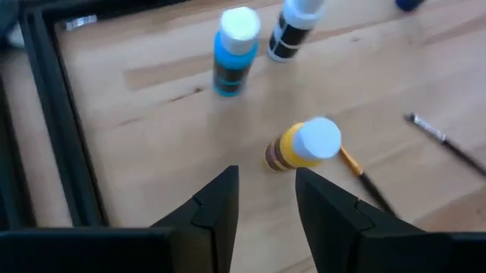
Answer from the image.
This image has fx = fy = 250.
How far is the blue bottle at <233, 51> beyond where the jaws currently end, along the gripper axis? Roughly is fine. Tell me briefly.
About 9 cm along the axis.
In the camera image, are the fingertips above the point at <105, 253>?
Yes.
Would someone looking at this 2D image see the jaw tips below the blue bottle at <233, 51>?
Yes.
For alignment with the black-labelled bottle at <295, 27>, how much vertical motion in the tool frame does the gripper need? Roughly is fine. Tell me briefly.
Estimate: 7 cm up.
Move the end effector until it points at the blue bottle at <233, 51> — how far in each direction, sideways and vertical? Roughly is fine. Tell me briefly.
About 2 cm to the left and 5 cm up.
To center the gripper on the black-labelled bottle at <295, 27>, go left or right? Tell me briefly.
My answer: right.
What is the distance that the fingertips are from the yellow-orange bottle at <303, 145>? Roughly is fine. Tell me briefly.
The gap is 6 cm.
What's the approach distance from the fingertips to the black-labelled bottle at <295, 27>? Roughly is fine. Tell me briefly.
About 14 cm, forward only.
